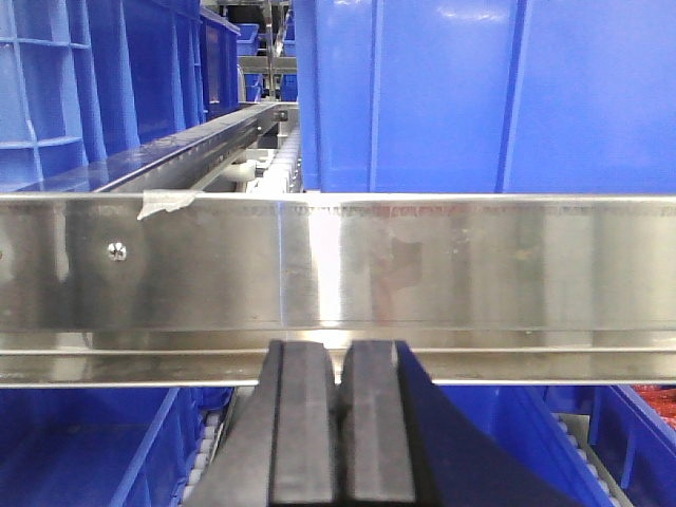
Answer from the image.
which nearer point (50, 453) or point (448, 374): Point (448, 374)
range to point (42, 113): 297 mm
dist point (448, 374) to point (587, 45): 180 mm
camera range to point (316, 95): 278 mm
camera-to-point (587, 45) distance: 258 mm
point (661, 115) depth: 289 mm
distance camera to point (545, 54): 259 mm
